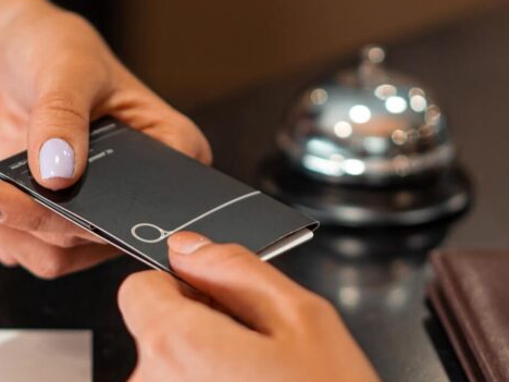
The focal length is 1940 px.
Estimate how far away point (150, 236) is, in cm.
60.8
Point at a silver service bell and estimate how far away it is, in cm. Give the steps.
Pixel: (369, 149)
Edges: (280, 130), (467, 181)
Size in pixels = sqrt((467 - 280)**2 + (181 - 130)**2) = 194 px
Physical size ~ 7.5 cm
Depth = focal length * physical size / size in pixels = 1940 * 7.5 / 194 = 75.0 cm
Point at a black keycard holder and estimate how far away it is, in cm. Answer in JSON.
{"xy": [160, 197], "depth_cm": 62.9}
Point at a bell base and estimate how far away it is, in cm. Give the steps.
Pixel: (369, 197)
Edges: (260, 186), (470, 204)
Size in pixels = sqrt((470 - 260)**2 + (204 - 186)**2) = 211 px
Physical size ~ 8.2 cm
Depth = focal length * physical size / size in pixels = 1940 * 8.2 / 211 = 75.4 cm
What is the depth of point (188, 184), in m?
0.639
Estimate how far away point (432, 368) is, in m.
0.651
